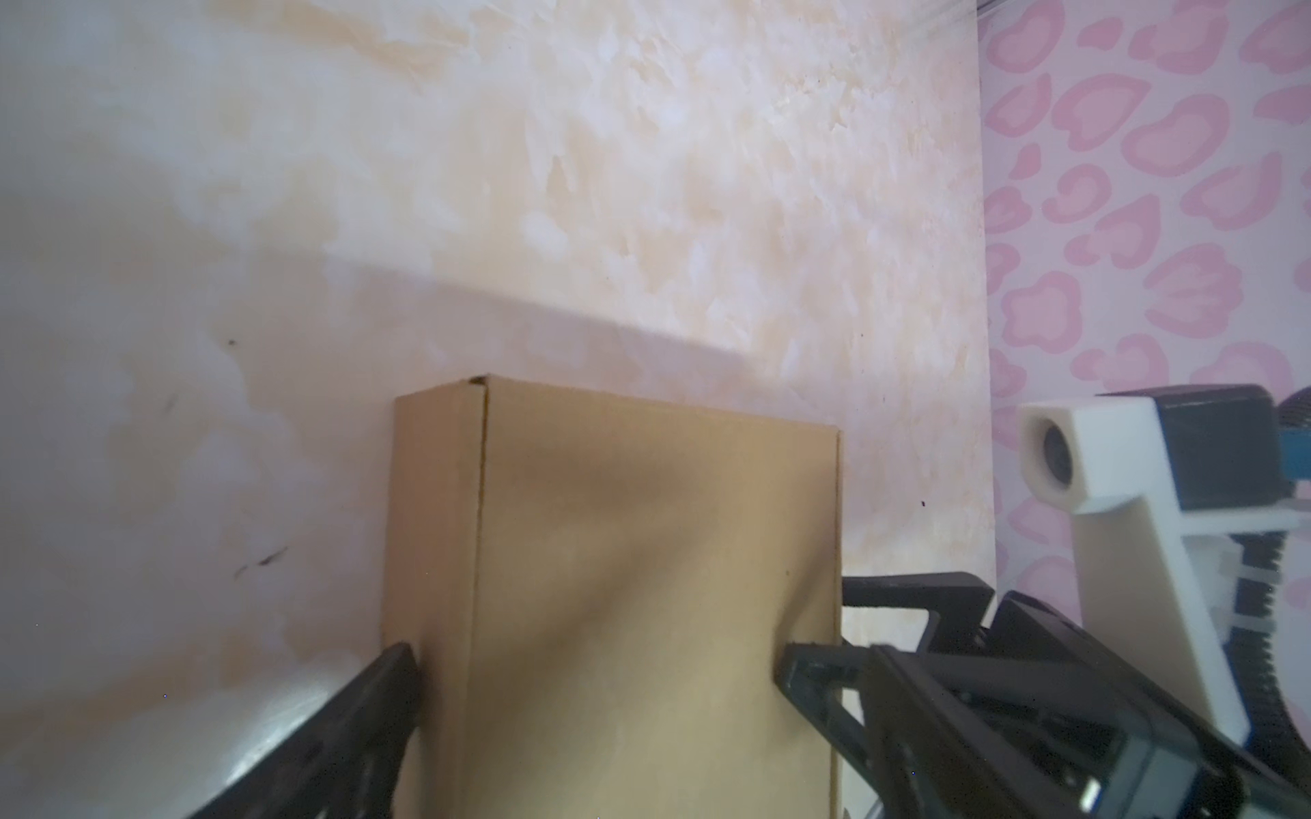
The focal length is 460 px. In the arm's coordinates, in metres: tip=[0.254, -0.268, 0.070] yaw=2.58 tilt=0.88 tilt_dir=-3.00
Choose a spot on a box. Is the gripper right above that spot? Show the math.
Box: at (612, 538)
Where the gripper would land: (597, 654)
Offset right in the picture ≈ 0.004 m
Offset up in the picture ≈ 0.024 m
Picture right, in the arm's axes = (cos(yaw), sin(yaw)) = (cos(2.58), sin(2.58)) = (-0.846, 0.533)
Picture up, in the arm's axes = (-sin(yaw), cos(yaw)) = (-0.533, -0.846)
Move = offset right × picture right + offset up × picture up = 0.004 × (-0.846, 0.533) + 0.024 × (-0.533, -0.846) = (-0.016, -0.018) m
Goal = tip + move = (0.254, -0.268) + (-0.016, -0.018) = (0.238, -0.286) m
Distance to move = √((-0.016)² + (-0.018)²) = 0.024 m
Lined up (within 0.02 m)? 0.024 ≥ 0.02, so no
